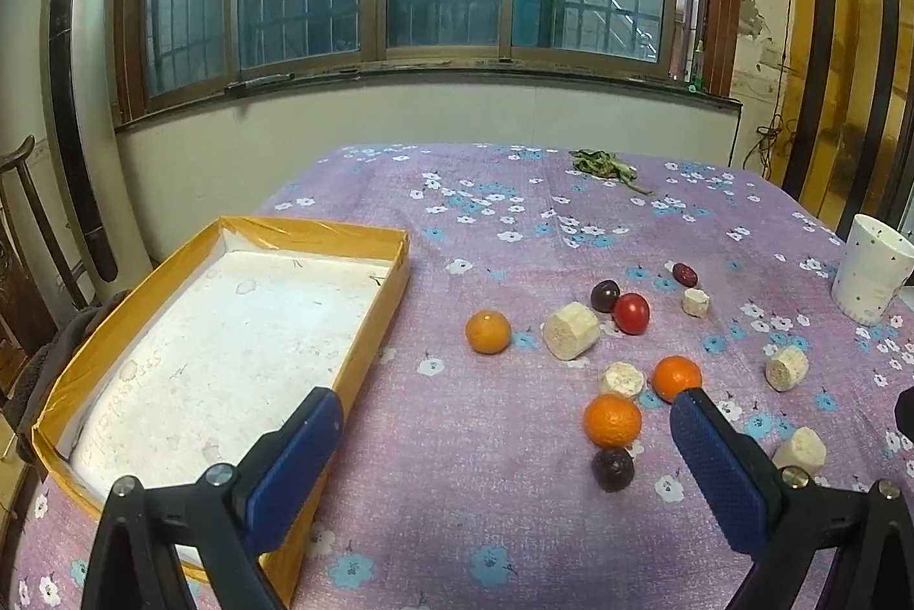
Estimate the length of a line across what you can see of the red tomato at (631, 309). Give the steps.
Actual size ≈ 3.2 cm
Opposite edges: (631, 293), (631, 334)
Apparent size = 334 - 293 = 41 px
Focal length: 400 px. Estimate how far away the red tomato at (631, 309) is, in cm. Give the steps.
Distance = focal length × actual size / apparent size = 400 × 3.2 / 41 = 31.2 cm
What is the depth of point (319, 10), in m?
1.212
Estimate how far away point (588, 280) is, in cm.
36.5
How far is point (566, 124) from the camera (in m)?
1.297
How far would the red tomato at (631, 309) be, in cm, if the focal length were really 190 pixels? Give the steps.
Distance = focal length × actual size / apparent size = 190 × 3.2 / 41 = 14.8 cm
